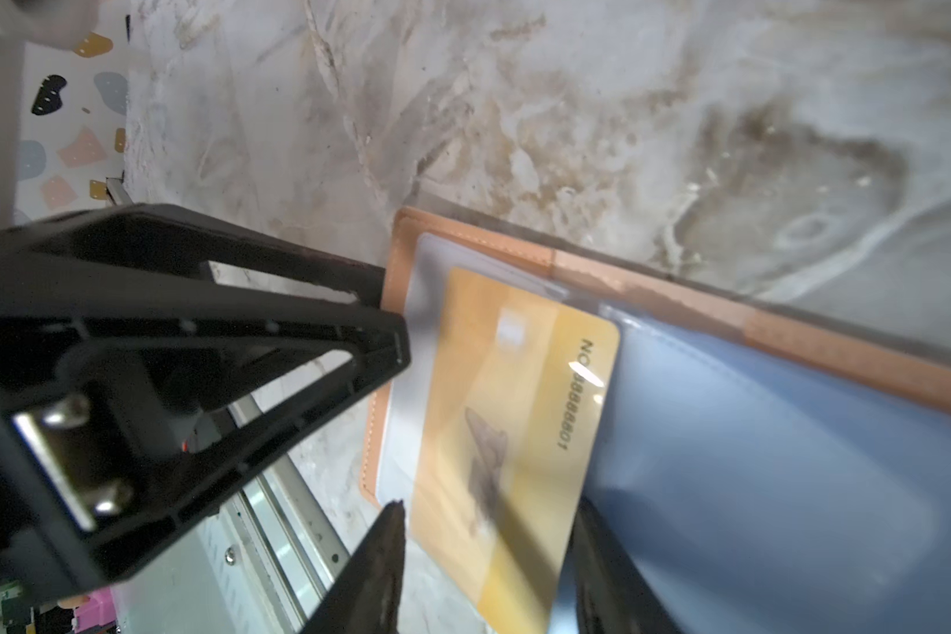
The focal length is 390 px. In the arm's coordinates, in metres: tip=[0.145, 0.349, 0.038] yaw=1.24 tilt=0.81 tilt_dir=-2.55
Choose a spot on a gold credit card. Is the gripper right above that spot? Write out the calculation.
Gold credit card: at (512, 389)
Where the gripper would land: (508, 506)
Gap right in the picture ≈ 0.002 m
Gap up in the picture ≈ 0.029 m
Picture right, in the arm's axes = (cos(yaw), sin(yaw)) = (cos(1.24), sin(1.24)) = (0.325, 0.946)
Picture up, in the arm's axes = (-sin(yaw), cos(yaw)) = (-0.946, 0.325)
Move = gap right · picture right + gap up · picture up = 0.002 · (0.325, 0.946) + 0.029 · (-0.946, 0.325) = (-0.027, 0.011) m
New position = tip + move = (0.145, 0.349) + (-0.027, 0.011) = (0.118, 0.360) m
Distance to move = √((-0.027)² + 0.011²) = 0.029 m
Lined up (within 0.02 m)? 0.029 ≥ 0.02, so no
